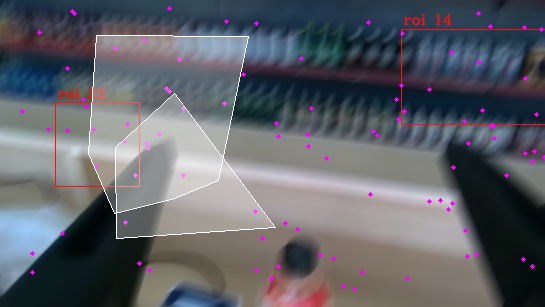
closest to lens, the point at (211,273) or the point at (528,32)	point at (211,273)
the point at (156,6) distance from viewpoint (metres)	2.20
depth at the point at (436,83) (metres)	1.71
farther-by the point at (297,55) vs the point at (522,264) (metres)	1.84
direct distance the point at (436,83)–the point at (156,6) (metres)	1.68
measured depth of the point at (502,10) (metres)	1.72
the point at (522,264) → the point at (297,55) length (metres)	1.93
